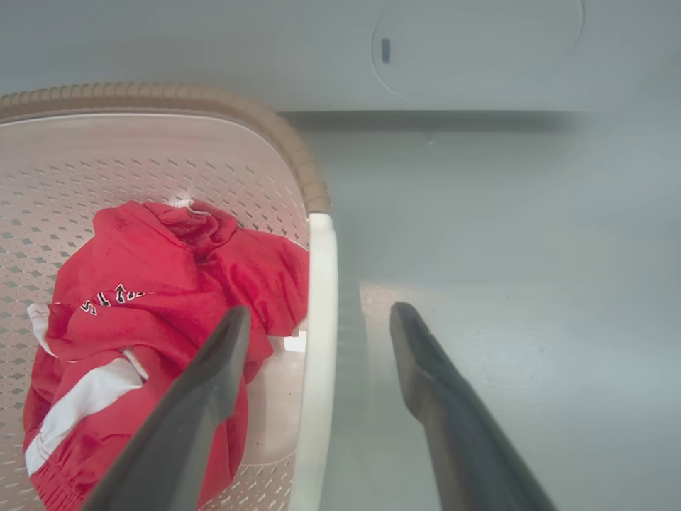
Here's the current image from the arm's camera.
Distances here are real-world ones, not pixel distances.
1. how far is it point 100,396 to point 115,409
0.4 inches.
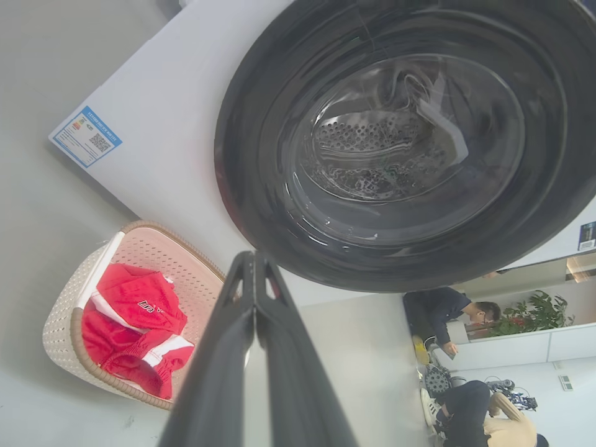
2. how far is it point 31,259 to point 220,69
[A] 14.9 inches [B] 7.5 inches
A
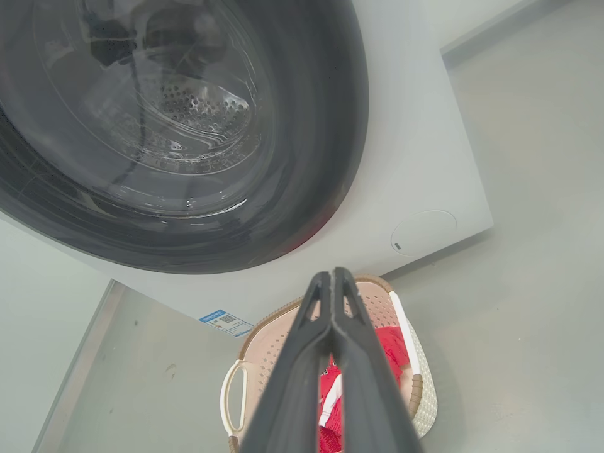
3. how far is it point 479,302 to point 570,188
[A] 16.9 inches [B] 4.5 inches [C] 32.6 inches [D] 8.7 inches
D
